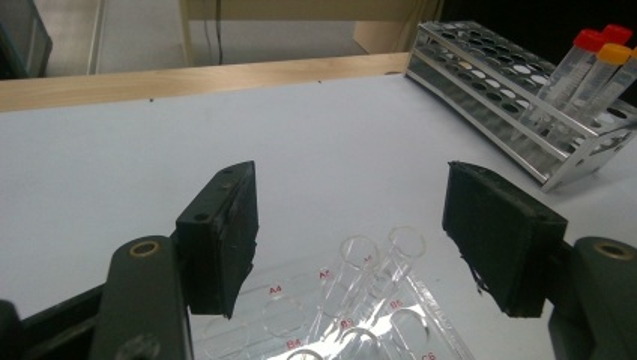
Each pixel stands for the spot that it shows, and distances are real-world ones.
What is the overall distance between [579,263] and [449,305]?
182 millimetres

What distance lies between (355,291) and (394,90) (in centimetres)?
29.7

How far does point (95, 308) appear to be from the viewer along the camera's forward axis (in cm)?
6.3

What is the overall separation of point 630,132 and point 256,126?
1.202 feet

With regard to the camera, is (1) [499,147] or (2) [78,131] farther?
(1) [499,147]

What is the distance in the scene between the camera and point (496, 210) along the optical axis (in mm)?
83

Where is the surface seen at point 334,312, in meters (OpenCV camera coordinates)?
(0.010, 0.086, 0.210)

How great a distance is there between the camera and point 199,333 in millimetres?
191

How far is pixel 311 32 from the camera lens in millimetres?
2330

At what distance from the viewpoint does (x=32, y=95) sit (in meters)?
0.357

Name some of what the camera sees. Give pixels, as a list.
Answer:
- clear well plate (346, 308)

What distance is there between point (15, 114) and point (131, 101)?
0.096 meters

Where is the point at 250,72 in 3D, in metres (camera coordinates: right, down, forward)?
(-0.096, -0.151, 0.458)

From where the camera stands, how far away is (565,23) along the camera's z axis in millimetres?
1006

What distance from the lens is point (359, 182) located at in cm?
30.2

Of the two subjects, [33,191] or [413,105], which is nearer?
[33,191]

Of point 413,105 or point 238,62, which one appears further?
point 238,62

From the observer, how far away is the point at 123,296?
0.056 meters
